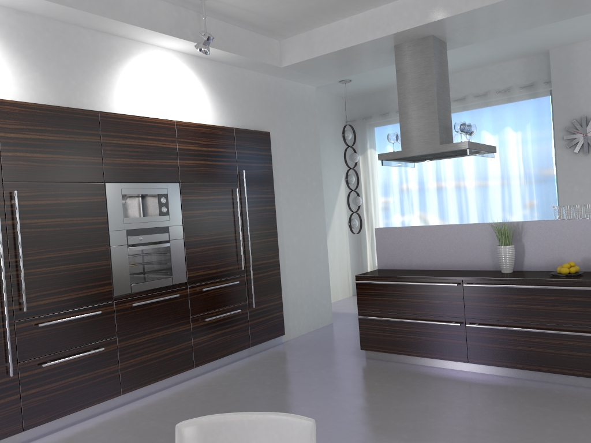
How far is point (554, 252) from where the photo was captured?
4471 millimetres

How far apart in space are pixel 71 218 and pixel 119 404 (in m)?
1.63

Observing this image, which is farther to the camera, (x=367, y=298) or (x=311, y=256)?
(x=311, y=256)

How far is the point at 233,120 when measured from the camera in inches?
221

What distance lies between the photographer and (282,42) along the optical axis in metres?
5.82

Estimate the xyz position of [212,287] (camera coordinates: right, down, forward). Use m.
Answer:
(-0.83, 0.66, 5.11)

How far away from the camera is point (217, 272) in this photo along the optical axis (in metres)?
5.24

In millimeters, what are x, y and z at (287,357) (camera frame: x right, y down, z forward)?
(-89, 1448, 5431)

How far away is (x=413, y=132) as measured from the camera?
208 inches

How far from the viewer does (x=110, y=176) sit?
4.33 meters

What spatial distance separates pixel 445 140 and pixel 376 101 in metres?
3.78

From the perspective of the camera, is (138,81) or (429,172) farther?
(429,172)

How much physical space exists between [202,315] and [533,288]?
9.89ft

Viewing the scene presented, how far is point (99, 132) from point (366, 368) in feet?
10.5

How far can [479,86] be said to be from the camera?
25.4ft

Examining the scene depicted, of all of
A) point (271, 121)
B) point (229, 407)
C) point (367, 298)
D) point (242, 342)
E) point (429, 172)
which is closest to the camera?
point (229, 407)

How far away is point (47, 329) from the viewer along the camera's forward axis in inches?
151

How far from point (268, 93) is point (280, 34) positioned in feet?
2.41

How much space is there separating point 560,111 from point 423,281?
3869 millimetres

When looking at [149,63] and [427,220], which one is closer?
[149,63]

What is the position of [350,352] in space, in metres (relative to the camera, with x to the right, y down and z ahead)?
(0.58, 1.40, 5.45)

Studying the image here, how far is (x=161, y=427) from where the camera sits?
3839mm

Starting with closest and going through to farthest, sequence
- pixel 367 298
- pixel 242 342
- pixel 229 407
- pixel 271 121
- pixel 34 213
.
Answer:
pixel 34 213 < pixel 229 407 < pixel 367 298 < pixel 242 342 < pixel 271 121
